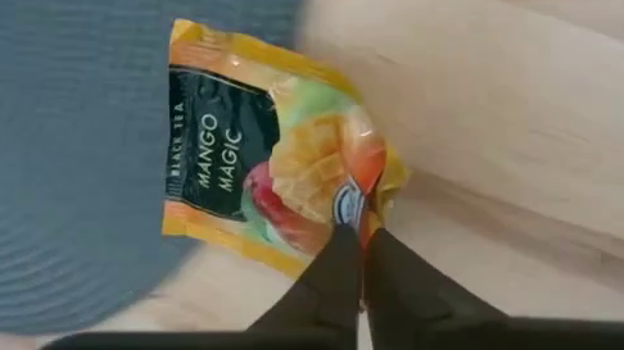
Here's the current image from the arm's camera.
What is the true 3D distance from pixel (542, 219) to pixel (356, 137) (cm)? 5.4
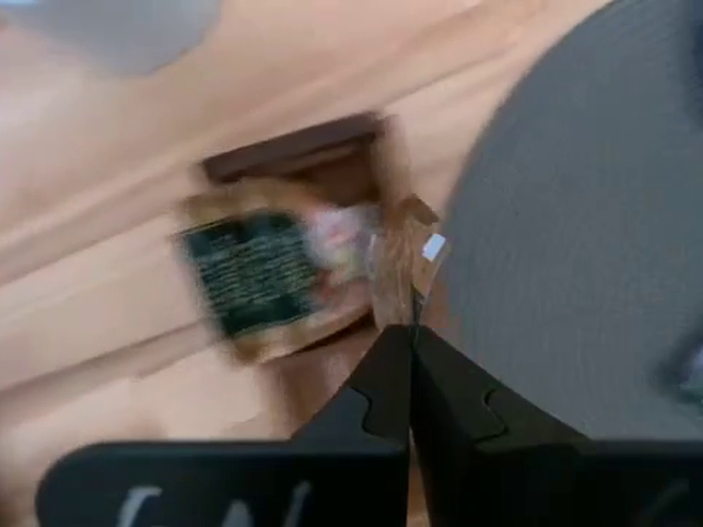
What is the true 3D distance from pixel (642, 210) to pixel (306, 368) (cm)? 17.9
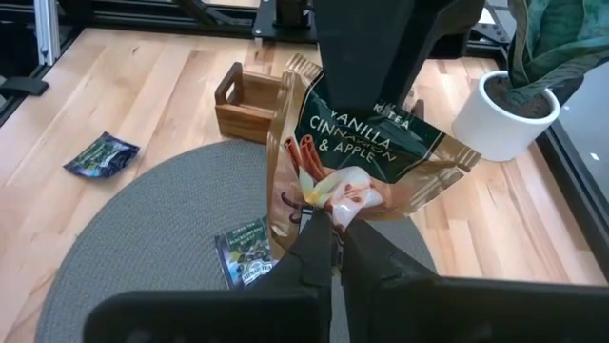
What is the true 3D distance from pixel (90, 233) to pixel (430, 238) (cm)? 36.2
